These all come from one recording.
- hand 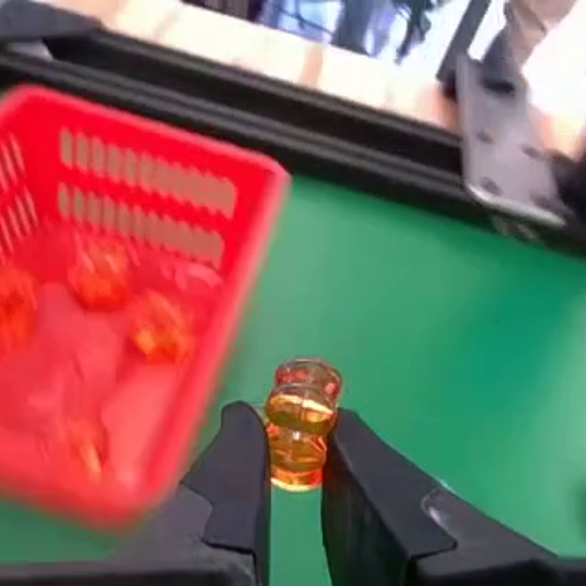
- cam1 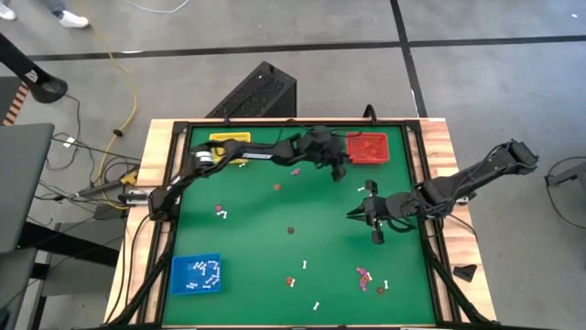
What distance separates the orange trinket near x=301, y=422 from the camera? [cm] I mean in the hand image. 9.7
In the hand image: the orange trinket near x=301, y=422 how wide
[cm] 1.1
